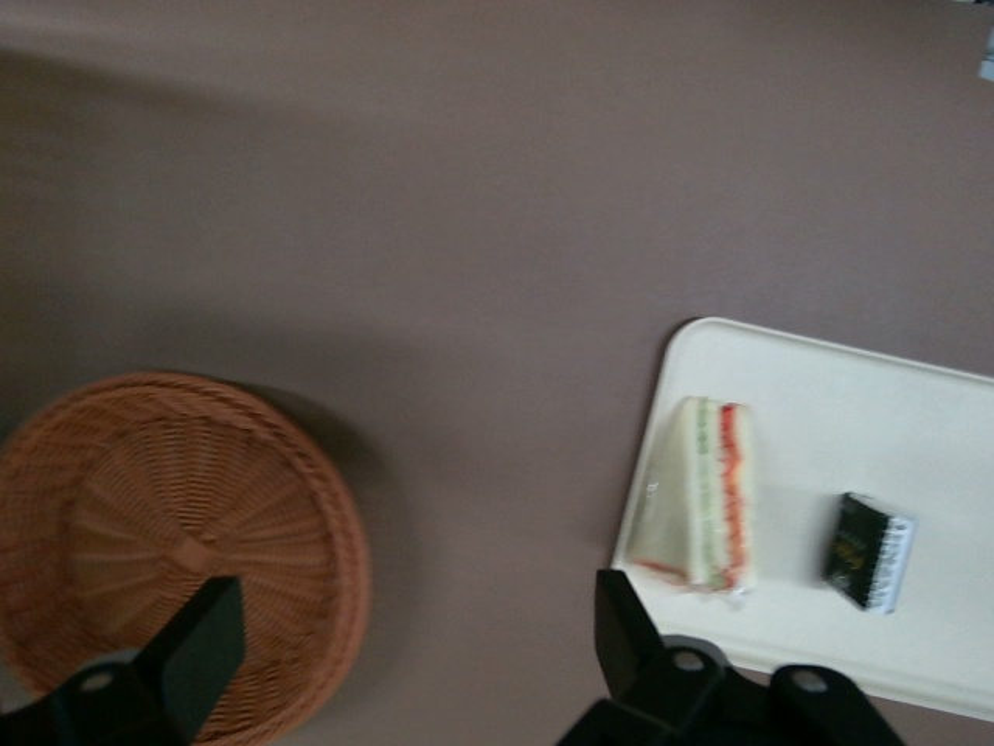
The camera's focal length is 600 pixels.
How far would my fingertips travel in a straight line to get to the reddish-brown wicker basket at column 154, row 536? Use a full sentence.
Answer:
From the fingertips, the distance to the reddish-brown wicker basket at column 154, row 536 comes to 410 mm.
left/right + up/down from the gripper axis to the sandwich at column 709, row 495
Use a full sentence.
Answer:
To line the gripper up with the sandwich at column 709, row 495 in its own frame, it should move 172 mm right and 82 mm down.
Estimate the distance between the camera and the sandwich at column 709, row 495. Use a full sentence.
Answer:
By my estimate, the sandwich at column 709, row 495 is 457 mm from the camera.
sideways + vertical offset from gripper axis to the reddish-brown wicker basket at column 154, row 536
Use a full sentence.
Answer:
The in-plane displacement from the gripper axis to the reddish-brown wicker basket at column 154, row 536 amounts to 259 mm left and 120 mm down.
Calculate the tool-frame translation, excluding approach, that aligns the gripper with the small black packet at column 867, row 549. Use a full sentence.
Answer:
The sideways and vertical offset from the gripper's axis to the small black packet at column 867, row 549 is 279 mm right and 113 mm down.
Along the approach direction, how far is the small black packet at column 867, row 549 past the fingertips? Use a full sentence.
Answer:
Ignoring sideways offset, the small black packet at column 867, row 549 is ahead of the fingertips along the gripper's axis by 253 mm.
